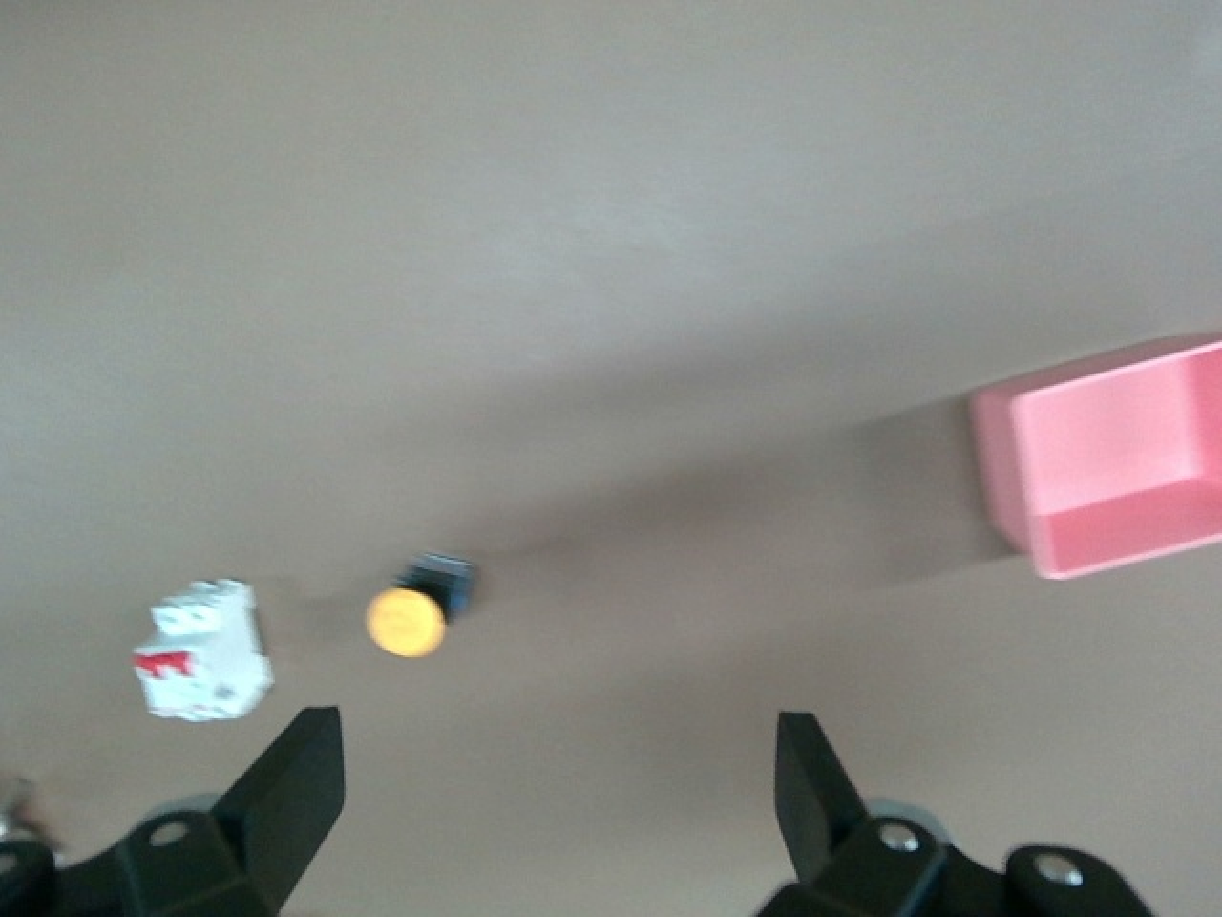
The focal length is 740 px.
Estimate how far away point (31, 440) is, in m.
0.471
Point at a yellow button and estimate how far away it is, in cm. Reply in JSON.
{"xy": [405, 621], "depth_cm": 40.7}
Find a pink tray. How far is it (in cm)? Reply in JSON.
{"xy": [1100, 447], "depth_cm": 46.2}
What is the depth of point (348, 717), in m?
0.508
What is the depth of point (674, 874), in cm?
52.9
